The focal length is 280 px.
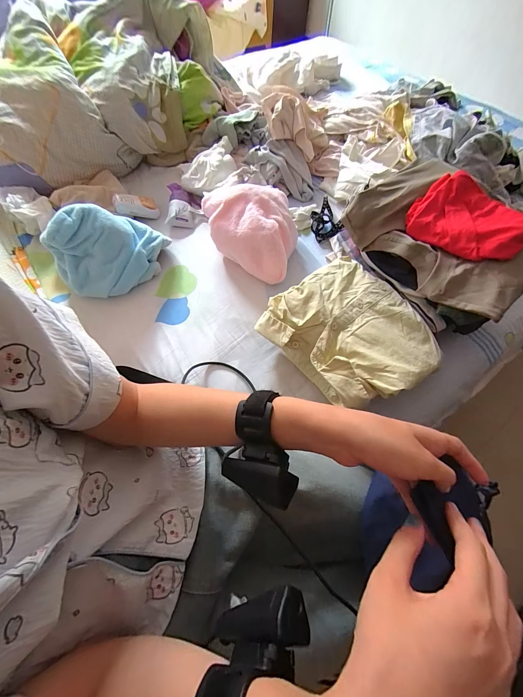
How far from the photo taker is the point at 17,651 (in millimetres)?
181

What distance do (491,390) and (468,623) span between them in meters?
1.309

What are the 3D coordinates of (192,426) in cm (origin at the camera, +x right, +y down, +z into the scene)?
(-6.8, 7.5, 28.4)

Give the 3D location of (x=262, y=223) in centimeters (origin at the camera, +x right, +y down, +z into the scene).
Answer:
(0.2, -25.1, 53.6)

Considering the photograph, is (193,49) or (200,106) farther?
(193,49)

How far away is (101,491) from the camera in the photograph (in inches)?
11.24

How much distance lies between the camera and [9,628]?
0.178m

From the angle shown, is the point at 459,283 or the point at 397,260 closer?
the point at 459,283

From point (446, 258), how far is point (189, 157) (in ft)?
2.347

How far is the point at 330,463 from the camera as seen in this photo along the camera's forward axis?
1.347ft

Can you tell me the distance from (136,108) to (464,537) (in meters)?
0.955

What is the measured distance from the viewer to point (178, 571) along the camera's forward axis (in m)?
0.310

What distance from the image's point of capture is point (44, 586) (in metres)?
0.197

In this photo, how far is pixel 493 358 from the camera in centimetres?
56.9

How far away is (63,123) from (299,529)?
910mm

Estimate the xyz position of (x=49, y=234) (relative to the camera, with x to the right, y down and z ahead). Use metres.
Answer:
(-0.363, -0.198, 0.468)

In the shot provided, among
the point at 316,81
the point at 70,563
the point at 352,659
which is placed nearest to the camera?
the point at 352,659

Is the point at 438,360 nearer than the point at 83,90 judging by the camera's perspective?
Yes

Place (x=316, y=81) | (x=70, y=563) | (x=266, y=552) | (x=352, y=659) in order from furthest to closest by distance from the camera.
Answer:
(x=316, y=81), (x=266, y=552), (x=70, y=563), (x=352, y=659)

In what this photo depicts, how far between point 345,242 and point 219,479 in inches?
20.60

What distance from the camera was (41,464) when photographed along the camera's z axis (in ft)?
0.703

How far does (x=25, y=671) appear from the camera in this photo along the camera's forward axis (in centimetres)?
23.6

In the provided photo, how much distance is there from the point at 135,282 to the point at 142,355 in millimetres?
164
